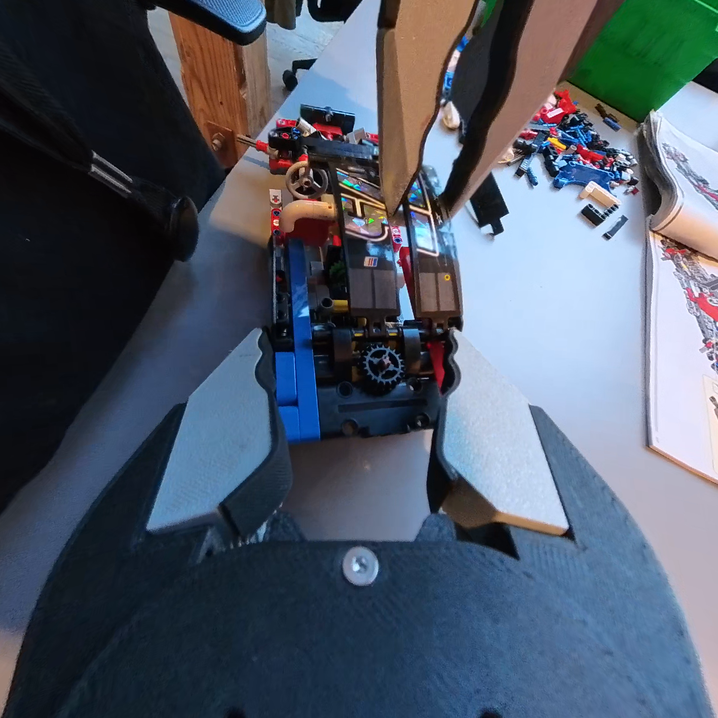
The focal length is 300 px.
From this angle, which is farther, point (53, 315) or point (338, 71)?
point (338, 71)

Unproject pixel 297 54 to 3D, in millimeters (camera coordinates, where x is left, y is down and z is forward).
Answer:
(302, -1486, 1472)

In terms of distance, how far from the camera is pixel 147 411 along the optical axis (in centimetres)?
15.2

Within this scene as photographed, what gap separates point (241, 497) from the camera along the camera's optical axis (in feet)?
0.210

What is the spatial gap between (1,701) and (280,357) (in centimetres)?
15.5

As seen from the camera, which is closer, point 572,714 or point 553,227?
point 572,714

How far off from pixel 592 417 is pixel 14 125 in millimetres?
307

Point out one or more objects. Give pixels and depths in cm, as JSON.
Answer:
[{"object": "black gear", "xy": [380, 365], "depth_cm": 12.9}, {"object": "open instruction booklet", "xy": [683, 311], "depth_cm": 27.2}, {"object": "grey steering wheel", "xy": [307, 180], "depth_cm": 15.3}, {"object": "green box", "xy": [641, 50], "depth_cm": 36.8}, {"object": "white table", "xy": [524, 311], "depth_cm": 23.7}, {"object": "partly built lego vehicle", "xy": [373, 295], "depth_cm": 12.7}]

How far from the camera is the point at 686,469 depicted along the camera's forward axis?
21.0cm

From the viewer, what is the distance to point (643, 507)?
0.627 feet

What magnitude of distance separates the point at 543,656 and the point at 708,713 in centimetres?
2.2

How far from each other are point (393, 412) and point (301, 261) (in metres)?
0.083

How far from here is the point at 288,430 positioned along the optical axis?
0.116 metres

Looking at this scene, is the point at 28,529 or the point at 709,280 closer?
the point at 28,529

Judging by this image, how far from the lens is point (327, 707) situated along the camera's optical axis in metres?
0.037

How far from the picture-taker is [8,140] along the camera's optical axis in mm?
86

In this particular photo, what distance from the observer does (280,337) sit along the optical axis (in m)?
0.132

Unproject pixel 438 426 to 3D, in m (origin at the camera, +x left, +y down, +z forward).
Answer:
(-0.022, 0.018, 0.082)
